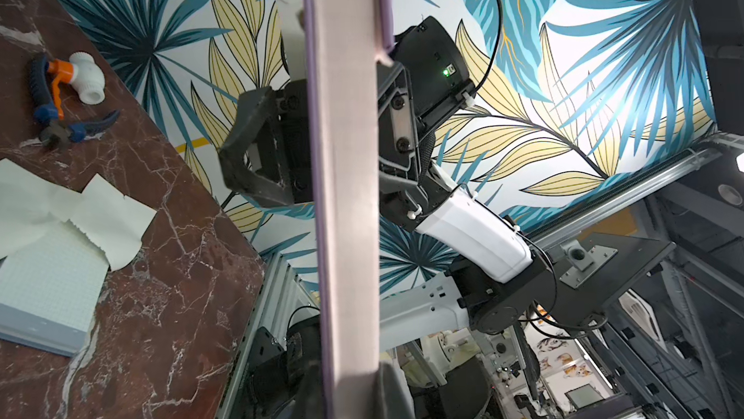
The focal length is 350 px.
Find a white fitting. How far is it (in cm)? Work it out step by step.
Position in the image: (86, 80)
Opposite edges: (85, 52), (89, 104)
Span in the image = √((89 - 85)² + (104 - 52)²) = 52 px
Real span ≈ 7.6 cm
Distance from the camera = focal length · real span / span in the image = 350 · 7.6 / 52 = 51.2 cm
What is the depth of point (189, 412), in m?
0.430
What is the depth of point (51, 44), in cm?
52.2
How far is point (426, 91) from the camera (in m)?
0.276
